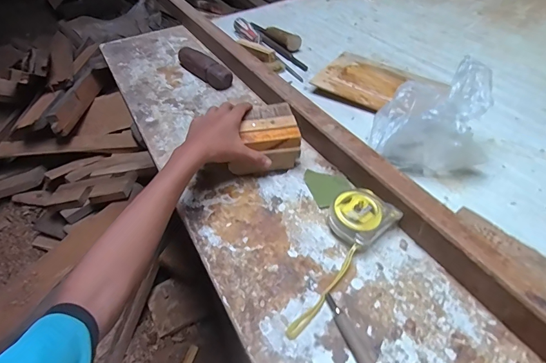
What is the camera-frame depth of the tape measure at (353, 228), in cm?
41.6
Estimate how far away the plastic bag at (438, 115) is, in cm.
51.8
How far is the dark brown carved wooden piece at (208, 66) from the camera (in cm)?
76.9
